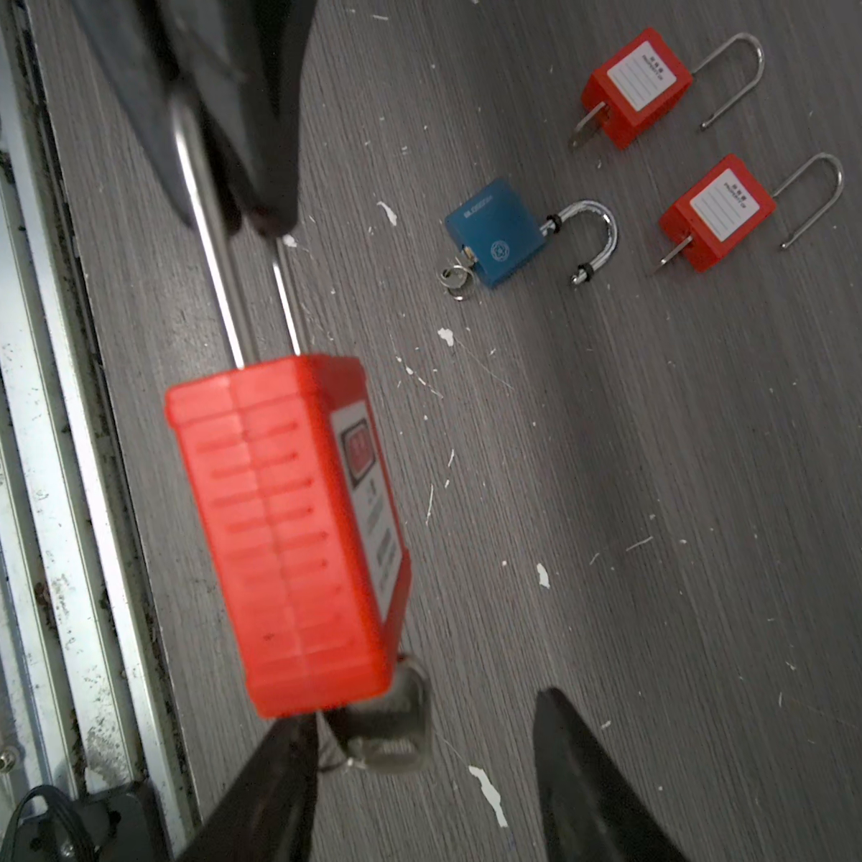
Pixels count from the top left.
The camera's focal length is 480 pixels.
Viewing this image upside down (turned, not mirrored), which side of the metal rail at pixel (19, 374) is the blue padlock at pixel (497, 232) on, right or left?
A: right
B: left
B
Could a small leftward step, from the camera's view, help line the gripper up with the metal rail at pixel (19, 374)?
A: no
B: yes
B
